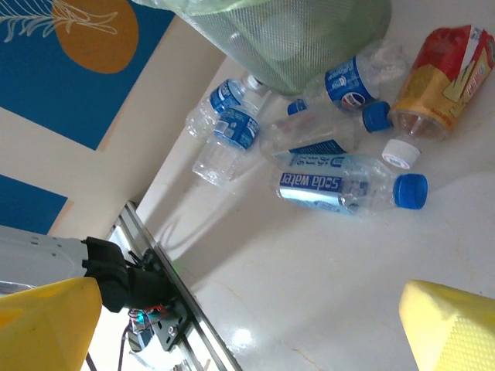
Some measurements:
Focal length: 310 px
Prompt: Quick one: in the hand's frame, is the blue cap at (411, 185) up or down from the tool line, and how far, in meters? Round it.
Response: Down 0.05 m.

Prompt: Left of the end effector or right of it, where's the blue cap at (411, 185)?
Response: Right.

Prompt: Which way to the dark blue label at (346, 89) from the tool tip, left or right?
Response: Right.

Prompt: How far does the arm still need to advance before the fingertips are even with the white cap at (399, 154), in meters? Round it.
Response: 0.20 m.

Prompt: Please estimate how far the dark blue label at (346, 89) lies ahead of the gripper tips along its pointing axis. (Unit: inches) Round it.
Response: 12 in.

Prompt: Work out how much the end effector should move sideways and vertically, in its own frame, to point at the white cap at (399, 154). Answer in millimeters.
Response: Right 141 mm, then down 29 mm.

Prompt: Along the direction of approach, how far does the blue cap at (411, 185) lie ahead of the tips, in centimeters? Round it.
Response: 17 cm.

